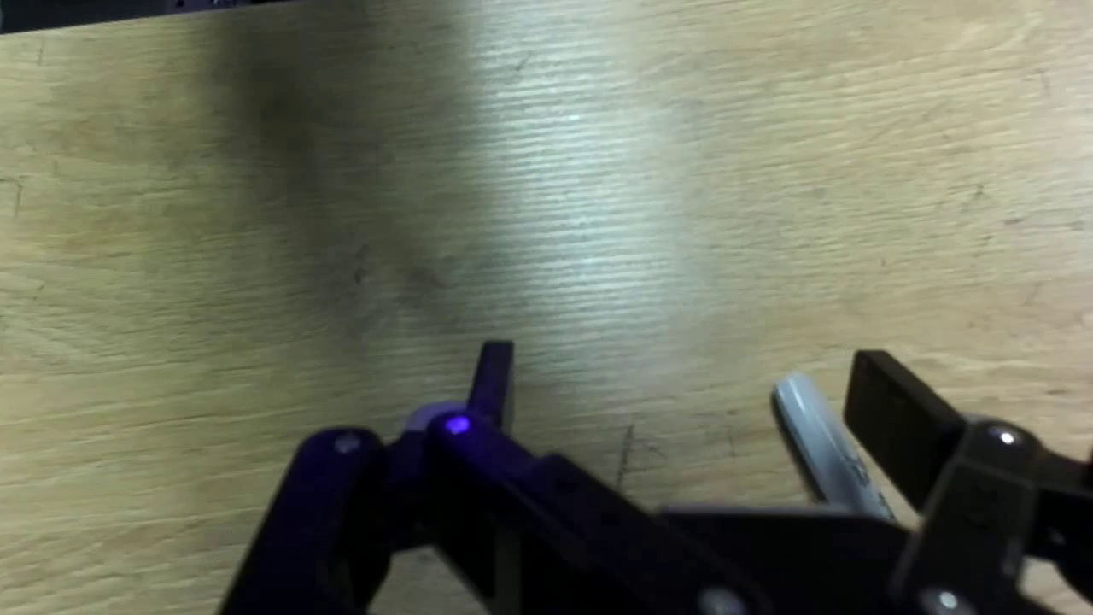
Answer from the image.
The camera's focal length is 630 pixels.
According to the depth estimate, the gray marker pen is 19.4 cm from the camera.
